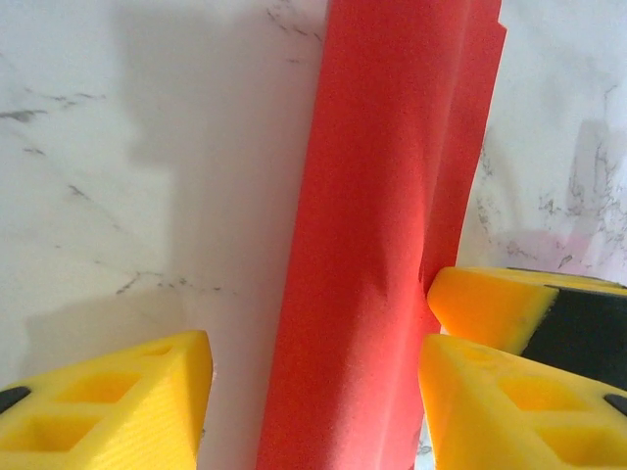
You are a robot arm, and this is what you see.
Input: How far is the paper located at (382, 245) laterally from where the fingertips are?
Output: 1.7 cm to the right.
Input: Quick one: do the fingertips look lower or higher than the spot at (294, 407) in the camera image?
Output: Higher.
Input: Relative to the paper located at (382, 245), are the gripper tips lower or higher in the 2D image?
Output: Lower.
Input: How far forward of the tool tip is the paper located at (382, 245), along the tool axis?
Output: ~2.0 cm.
